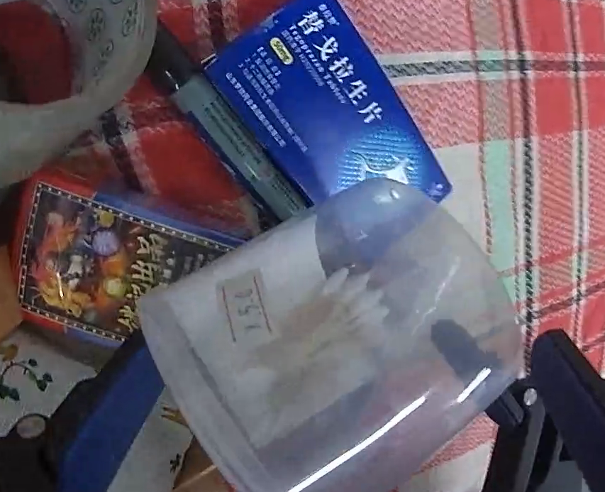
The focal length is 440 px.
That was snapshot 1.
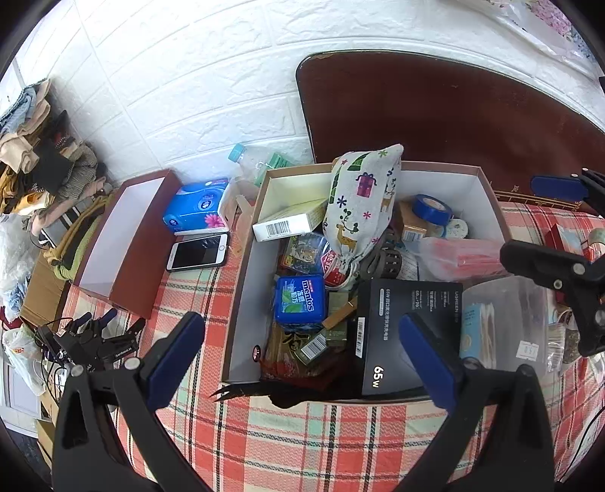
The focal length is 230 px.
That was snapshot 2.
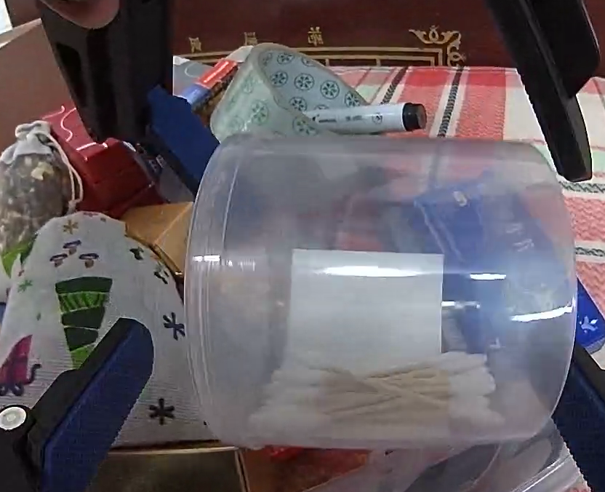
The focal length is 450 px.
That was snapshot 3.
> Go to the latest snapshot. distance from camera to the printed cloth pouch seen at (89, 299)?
151 millimetres
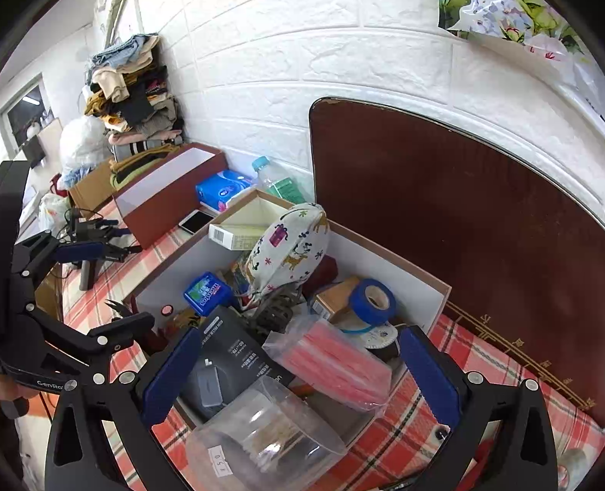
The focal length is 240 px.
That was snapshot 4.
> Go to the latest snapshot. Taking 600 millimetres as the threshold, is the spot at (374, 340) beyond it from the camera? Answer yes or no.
no
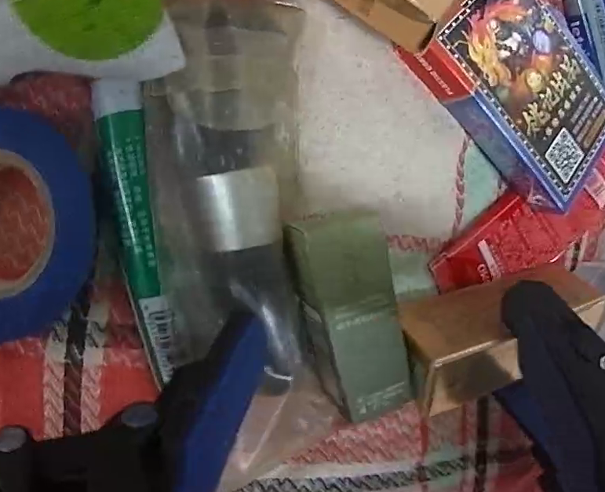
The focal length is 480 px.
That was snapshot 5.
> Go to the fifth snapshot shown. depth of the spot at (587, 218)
177 millimetres
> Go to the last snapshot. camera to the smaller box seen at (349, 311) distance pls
122 millimetres
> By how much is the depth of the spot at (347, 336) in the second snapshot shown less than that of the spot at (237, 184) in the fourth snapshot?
257 millimetres
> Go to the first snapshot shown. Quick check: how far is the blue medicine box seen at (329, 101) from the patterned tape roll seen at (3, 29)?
129 millimetres
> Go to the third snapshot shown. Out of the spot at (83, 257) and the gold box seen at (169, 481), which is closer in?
the gold box seen at (169, 481)
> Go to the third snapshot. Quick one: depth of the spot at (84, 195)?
263 millimetres
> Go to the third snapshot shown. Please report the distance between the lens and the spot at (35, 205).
234 millimetres
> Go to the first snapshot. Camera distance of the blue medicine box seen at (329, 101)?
155 millimetres
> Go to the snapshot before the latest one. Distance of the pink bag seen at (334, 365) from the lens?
172 millimetres
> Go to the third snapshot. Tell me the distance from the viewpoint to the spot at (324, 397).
87 millimetres
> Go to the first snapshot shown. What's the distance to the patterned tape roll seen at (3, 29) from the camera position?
115 millimetres
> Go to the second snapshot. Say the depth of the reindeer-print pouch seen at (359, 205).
221 millimetres
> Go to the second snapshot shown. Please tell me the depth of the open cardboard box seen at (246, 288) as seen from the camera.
236 millimetres
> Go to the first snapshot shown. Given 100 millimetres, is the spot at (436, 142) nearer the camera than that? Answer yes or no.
no
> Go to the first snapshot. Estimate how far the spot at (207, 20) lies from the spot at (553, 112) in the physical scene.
193 millimetres
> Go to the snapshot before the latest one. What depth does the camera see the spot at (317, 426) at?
160 millimetres
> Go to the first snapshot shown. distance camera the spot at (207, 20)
147 millimetres
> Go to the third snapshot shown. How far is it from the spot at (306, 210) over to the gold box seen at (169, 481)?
104 millimetres
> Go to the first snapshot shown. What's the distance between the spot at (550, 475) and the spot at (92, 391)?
179 millimetres
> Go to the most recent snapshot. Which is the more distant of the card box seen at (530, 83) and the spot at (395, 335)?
the card box seen at (530, 83)
